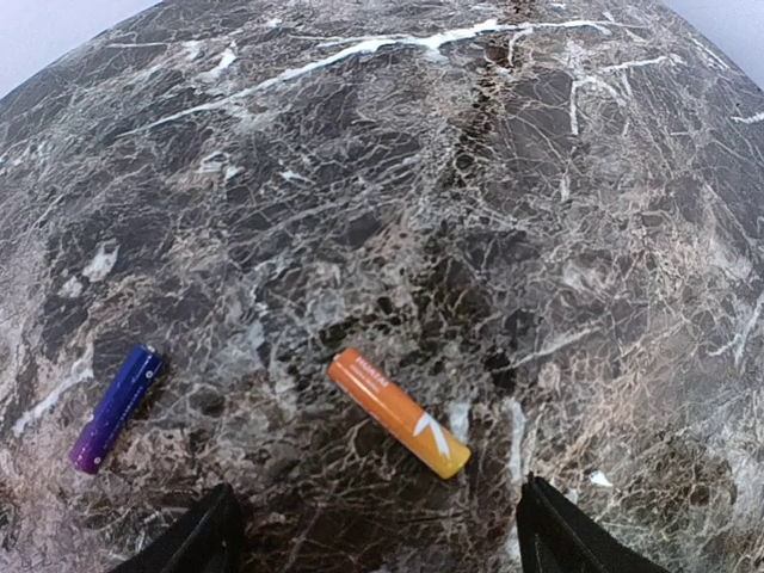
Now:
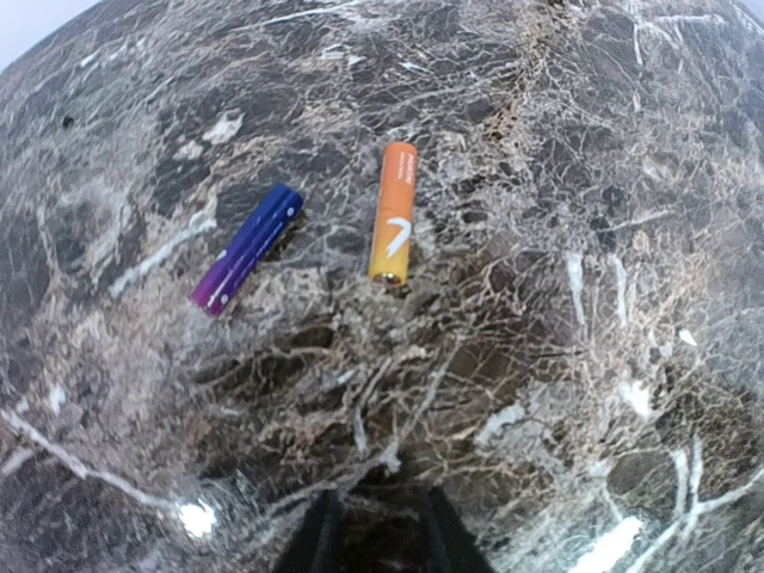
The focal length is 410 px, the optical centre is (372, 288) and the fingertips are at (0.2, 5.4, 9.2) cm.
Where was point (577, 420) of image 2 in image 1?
out of view
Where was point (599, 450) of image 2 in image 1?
out of view
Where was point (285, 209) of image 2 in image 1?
[144, 373]
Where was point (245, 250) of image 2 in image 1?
[108, 416]
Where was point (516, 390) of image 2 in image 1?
[382, 556]
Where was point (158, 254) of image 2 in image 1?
[47, 400]
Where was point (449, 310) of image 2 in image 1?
[309, 477]
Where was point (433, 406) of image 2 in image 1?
[295, 569]
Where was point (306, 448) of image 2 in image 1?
out of view
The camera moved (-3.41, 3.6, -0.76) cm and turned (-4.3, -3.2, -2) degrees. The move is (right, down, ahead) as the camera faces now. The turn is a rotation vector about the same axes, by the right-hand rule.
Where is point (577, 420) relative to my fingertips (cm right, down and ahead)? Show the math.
In image 1: out of view, so can't triangulate
Depth ≈ 10.3 cm
Right of the camera ≈ 5.9 cm
Down from the camera ≈ 3.8 cm
From the fingertips = (right, down, depth) - fingertips = (5.9, 3.8, 10.3) - (0.2, 5.4, 9.2) = (5.7, -1.6, 1.1) cm
Between the fingers? no
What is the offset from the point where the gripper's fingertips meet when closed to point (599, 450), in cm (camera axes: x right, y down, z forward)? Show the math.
In image 1: out of view, so can't triangulate
Depth ≈ 10.0 cm
Right of the camera ≈ 6.6 cm
Down from the camera ≈ 4.7 cm
From the fingertips = (right, down, depth) - fingertips = (6.6, 4.7, 10.0) - (0.2, 5.4, 9.2) = (6.4, -0.7, 0.8) cm
Between the fingers? no
